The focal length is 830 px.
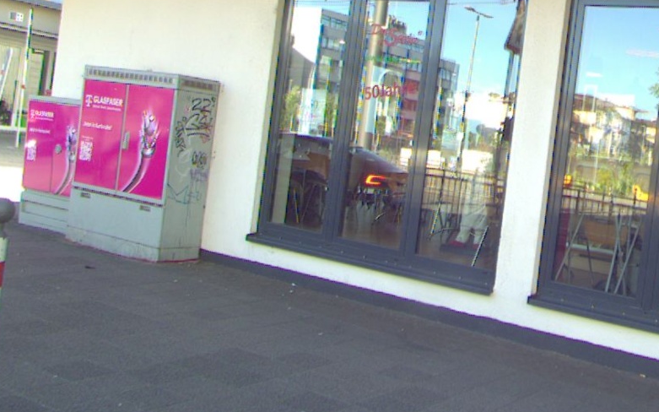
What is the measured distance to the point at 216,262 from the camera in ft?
27.9

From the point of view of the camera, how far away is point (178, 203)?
8332mm

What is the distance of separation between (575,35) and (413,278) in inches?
91.1

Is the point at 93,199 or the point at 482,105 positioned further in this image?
the point at 482,105

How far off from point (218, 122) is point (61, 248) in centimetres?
190

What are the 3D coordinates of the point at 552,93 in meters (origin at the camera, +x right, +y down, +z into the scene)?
(1.72, -0.83, 6.22)

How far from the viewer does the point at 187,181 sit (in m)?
8.38

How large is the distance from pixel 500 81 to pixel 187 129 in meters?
9.99

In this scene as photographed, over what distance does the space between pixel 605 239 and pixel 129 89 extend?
189 inches

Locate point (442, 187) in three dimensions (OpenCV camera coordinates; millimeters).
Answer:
(1315, -196, 9570)

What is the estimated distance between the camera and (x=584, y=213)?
6854 mm

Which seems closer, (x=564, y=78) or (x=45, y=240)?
(x=564, y=78)

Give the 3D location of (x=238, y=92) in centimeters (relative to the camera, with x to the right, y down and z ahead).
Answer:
(-86, -107, 837)

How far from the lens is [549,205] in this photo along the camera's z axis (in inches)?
248

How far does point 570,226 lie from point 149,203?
13.1 ft

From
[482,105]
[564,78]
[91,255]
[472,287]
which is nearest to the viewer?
[564,78]

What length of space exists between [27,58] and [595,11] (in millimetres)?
29673

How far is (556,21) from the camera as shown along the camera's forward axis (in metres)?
6.18

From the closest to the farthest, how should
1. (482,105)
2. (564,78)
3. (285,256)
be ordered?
1. (564,78)
2. (285,256)
3. (482,105)

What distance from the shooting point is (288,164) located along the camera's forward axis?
8.41m

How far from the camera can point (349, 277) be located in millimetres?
7420

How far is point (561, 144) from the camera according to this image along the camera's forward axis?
6.19 metres
